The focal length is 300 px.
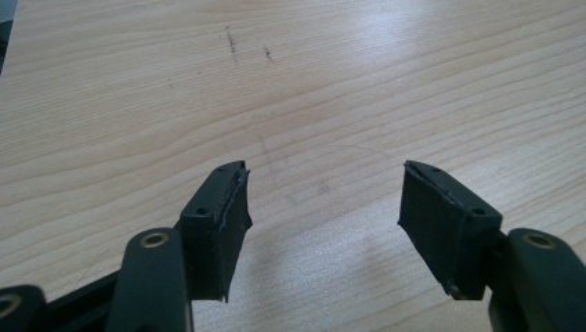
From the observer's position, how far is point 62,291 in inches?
4.86

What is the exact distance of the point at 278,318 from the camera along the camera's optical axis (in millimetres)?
114

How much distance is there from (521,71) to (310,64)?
0.405 feet

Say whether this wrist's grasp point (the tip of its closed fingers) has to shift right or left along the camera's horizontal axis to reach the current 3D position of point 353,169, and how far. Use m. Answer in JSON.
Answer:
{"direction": "right", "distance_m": 0.019}

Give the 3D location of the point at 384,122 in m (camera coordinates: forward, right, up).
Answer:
(0.159, 0.050, 0.023)

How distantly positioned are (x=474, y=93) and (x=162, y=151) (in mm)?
174

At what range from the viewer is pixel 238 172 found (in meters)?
0.094

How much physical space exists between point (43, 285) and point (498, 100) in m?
0.238

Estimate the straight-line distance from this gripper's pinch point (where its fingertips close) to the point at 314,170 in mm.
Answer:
34

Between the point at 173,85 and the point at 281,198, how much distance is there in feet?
0.335

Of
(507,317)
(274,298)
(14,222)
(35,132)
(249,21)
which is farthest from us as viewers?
(249,21)

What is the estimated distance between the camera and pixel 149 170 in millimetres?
152

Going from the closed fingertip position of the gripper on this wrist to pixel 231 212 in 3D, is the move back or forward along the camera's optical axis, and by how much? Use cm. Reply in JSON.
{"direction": "back", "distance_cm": 3.0}

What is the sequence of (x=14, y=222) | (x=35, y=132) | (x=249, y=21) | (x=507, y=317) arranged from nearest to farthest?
1. (x=507, y=317)
2. (x=14, y=222)
3. (x=35, y=132)
4. (x=249, y=21)

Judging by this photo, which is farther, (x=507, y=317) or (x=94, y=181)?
(x=94, y=181)

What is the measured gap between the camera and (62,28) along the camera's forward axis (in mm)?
218

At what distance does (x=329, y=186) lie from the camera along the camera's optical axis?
14.2cm

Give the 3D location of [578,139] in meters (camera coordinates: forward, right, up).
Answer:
(0.148, 0.143, 0.013)

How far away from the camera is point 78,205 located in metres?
0.144

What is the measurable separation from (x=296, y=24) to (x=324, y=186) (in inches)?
4.94

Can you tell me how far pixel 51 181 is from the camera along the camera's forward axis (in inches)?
5.96

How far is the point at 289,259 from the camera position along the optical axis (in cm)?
12.6

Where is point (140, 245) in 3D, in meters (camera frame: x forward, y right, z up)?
(0.065, -0.033, -0.018)

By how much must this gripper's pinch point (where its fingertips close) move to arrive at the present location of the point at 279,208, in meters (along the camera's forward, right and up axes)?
(0.025, -0.016, -0.013)

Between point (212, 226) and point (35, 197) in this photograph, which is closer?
point (212, 226)

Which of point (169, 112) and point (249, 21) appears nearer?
point (169, 112)

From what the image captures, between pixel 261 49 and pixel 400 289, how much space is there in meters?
0.159
